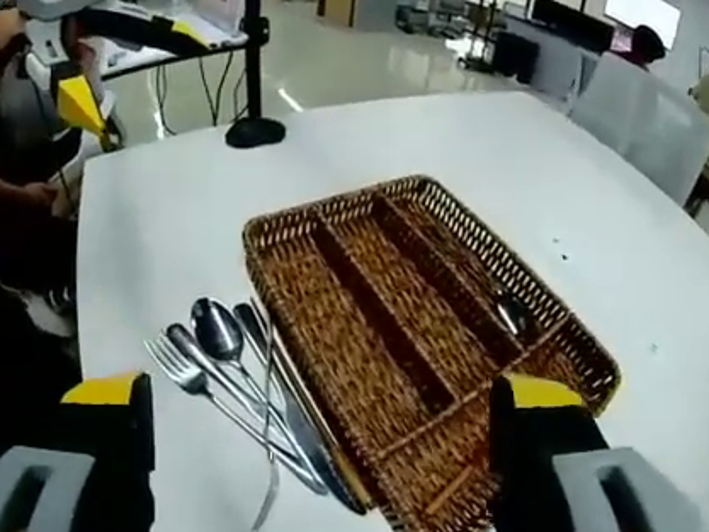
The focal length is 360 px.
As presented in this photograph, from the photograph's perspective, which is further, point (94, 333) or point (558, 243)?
point (558, 243)

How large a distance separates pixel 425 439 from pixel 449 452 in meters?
0.025

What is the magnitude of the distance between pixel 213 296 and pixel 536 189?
0.539 metres

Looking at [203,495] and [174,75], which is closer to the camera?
[203,495]

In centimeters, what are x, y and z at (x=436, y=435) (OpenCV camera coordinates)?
(7.2, 14.7, 28.0)

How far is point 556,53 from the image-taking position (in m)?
3.262

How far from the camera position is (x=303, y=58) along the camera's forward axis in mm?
3241

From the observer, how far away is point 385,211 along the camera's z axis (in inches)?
16.55

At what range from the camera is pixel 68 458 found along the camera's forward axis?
0.183ft

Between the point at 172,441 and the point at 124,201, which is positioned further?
the point at 124,201

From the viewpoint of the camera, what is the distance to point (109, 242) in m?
0.369

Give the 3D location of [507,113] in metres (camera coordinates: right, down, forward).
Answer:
(0.402, -0.376, 0.803)

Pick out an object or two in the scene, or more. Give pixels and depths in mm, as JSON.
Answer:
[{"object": "table", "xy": [192, 213], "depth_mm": 422}, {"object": "wicker tray", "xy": [425, 332], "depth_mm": 349}, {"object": "utensils", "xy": [262, 403], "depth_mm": 284}]

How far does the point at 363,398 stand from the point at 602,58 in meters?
1.157

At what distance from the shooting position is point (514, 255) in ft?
1.231

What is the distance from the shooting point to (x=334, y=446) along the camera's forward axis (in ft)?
0.862

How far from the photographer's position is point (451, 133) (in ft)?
2.175

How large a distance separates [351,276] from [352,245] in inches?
2.69
